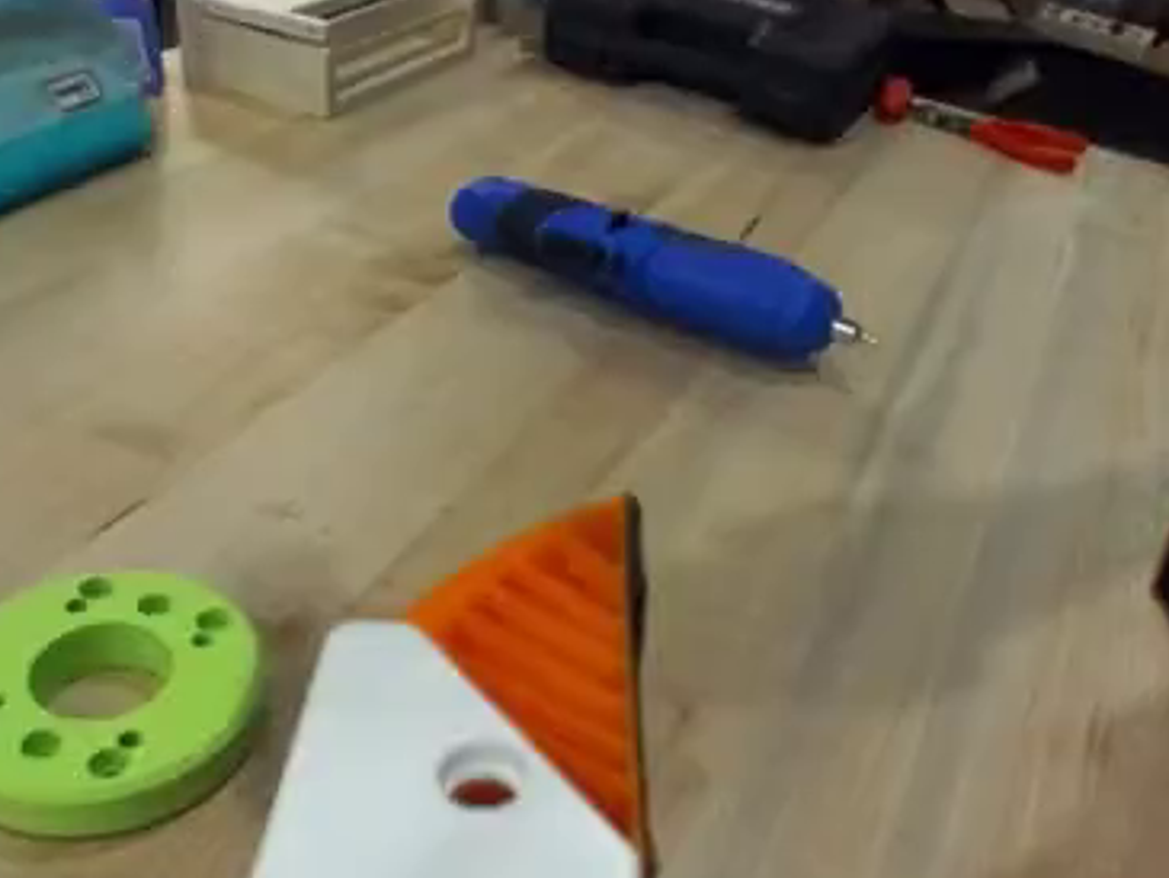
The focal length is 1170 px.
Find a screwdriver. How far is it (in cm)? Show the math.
Location: (712, 286)
Opposite edges: (455, 192), (868, 342)
Apparent size = sqrt((868 - 455)^2 + (342 - 192)^2) = 439 px
Physical size ≈ 22.4 cm
Distance = focal length * physical size / apparent size = 1170 * 22.4 / 439 = 59.7 cm
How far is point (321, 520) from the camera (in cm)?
43.2
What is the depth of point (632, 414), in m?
0.517
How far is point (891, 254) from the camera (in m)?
0.694
